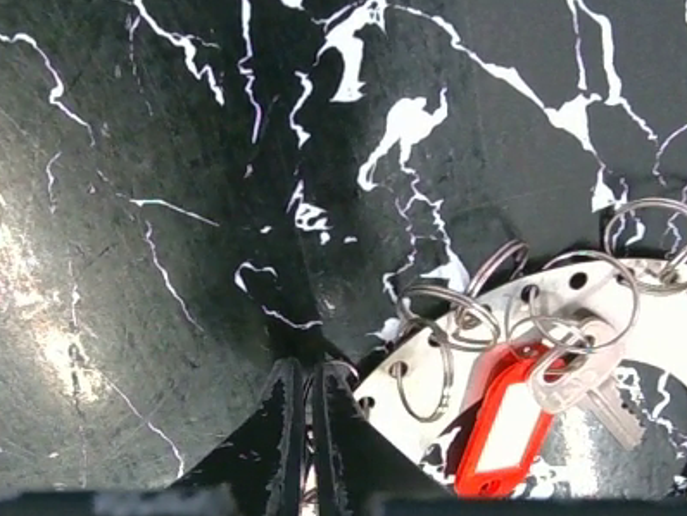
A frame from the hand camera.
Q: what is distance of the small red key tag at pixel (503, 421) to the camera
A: 16.9 centimeters
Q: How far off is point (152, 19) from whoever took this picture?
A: 11.6 centimeters
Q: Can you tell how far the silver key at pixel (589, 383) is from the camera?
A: 16.5 centimeters
